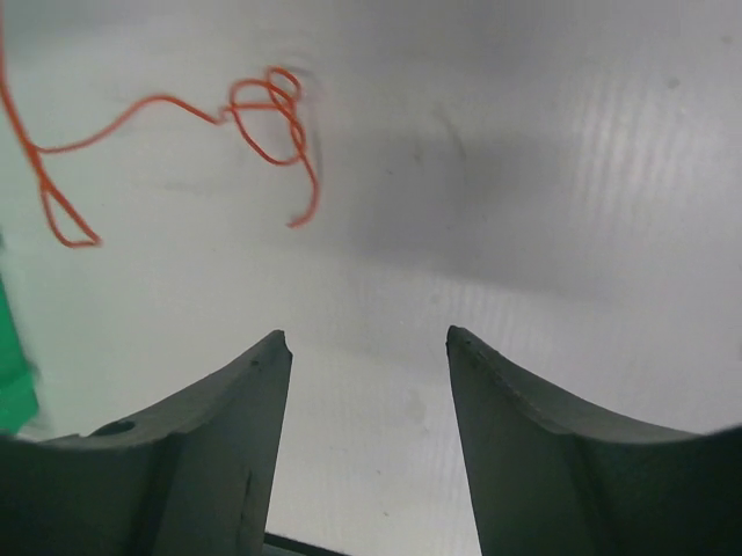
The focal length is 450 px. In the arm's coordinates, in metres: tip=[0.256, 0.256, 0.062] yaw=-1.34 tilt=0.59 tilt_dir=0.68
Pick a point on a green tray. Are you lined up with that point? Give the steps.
Green tray: pixel (19, 405)
Spot straight below the gripper: (402, 286)
Offset right in the image ≈ -0.240 m
Offset up in the image ≈ -0.098 m
Image right, in the arm's axes = (cos(yaw), sin(yaw)) = (cos(-1.34), sin(-1.34)) = (0.229, -0.973)
Image up, in the arm's axes = (-sin(yaw), cos(yaw)) = (0.973, 0.229)
Move = offset right × image right + offset up × image up = -0.240 × (0.229, -0.973) + (-0.098) × (0.973, 0.229) = (-0.150, 0.211) m
Target = tip + move = (0.256, 0.256) + (-0.150, 0.211) = (0.106, 0.467) m
Length of the move = √((-0.150)² + 0.211²) = 0.259 m
Lined up (within 0.02 m)? 0.259 ≥ 0.02, so no
